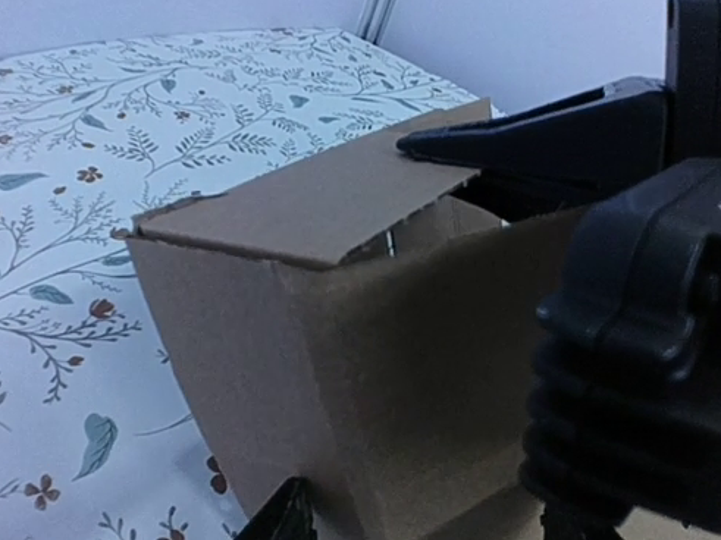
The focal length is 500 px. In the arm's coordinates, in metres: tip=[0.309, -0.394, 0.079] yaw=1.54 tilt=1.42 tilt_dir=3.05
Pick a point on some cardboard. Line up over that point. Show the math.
Cardboard: at (341, 307)
Where the gripper would land: (429, 505)
Gap right in the picture ≈ -0.029 m
Gap up in the picture ≈ 0.006 m
Picture right, in the arm's axes = (cos(yaw), sin(yaw)) = (cos(1.54), sin(1.54)) = (0.031, 1.000)
Picture up, in the arm's axes = (-sin(yaw), cos(yaw)) = (-1.000, 0.031)
Move = gap right · picture right + gap up · picture up = -0.029 · (0.031, 1.000) + 0.006 · (-1.000, 0.031) = (-0.007, -0.029) m
New position = tip + move = (0.309, -0.394) + (-0.007, -0.029) = (0.302, -0.423) m
Length of the move = √((-0.007)² + (-0.029)²) = 0.030 m
Lined up already (within 0.02 m)? 0.030 ≥ 0.02, so no
